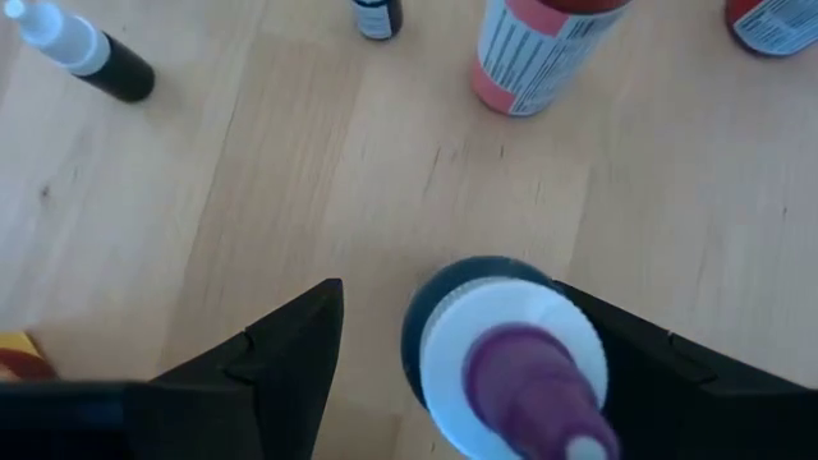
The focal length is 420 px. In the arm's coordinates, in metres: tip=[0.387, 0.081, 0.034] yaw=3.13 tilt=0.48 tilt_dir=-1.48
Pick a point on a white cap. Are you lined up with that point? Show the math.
White cap: pixel (58, 32)
Spot straight below the gripper: (447, 298)
Offset right in the picture ≈ -0.120 m
Offset up in the picture ≈ 0.081 m
Picture right, in the arm's axes = (cos(yaw), sin(yaw)) = (cos(3.13), sin(3.13)) = (-1.000, 0.012)
Picture up, in the arm's axes = (-sin(yaw), cos(yaw)) = (-0.012, -1.000)
Move = offset right × picture right + offset up × picture up = -0.120 × (-1.000, 0.012) + 0.081 × (-0.012, -1.000) = (0.119, -0.082) m
New position = tip + move = (0.387, 0.081) + (0.119, -0.082) = (0.506, -0.001) m
Distance to move = √(0.119² + (-0.082)²) = 0.145 m
Lined up (within 0.02 m)? 0.145 ≥ 0.02, so no
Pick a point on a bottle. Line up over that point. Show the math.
Bottle: pixel (97, 59)
Spot straight below the gripper: (447, 298)
Offset right in the picture ≈ -0.117 m
Offset up in the picture ≈ 0.079 m
Picture right, in the arm's axes = (cos(yaw), sin(yaw)) = (cos(3.13), sin(3.13)) = (-1.000, 0.012)
Picture up, in the arm's axes = (-sin(yaw), cos(yaw)) = (-0.012, -1.000)
Move = offset right × picture right + offset up × picture up = -0.117 × (-1.000, 0.012) + 0.079 × (-0.012, -1.000) = (0.116, -0.080) m
New position = tip + move = (0.387, 0.081) + (0.116, -0.080) = (0.503, 0.001) m
Distance to move = √(0.116² + (-0.080)²) = 0.141 m
Already lined up (within 0.02 m)? 0.141 ≥ 0.02, so no
